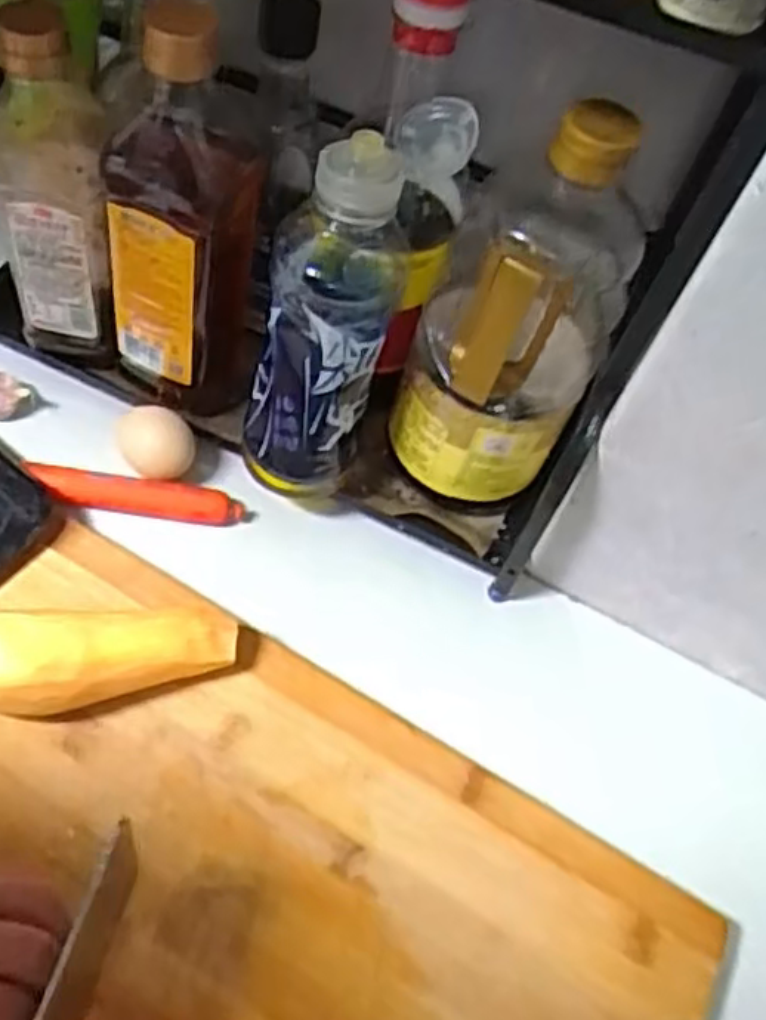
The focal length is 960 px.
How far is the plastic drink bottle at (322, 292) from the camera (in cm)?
51.2
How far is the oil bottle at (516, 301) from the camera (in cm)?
50.8
